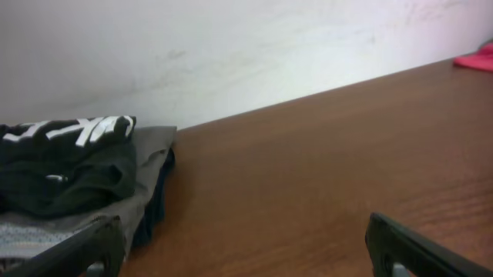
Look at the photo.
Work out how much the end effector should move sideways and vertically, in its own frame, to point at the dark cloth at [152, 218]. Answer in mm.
left by 130 mm, down by 177 mm
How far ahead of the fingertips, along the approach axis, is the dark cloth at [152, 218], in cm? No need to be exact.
19 cm
